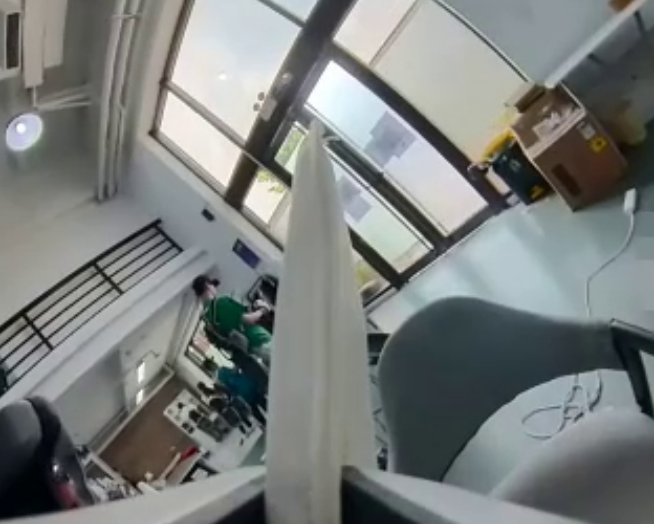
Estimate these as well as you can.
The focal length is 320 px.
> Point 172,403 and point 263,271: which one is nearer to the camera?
Point 263,271.
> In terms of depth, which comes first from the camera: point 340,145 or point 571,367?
Point 571,367.
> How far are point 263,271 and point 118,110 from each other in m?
Around 3.06 m.
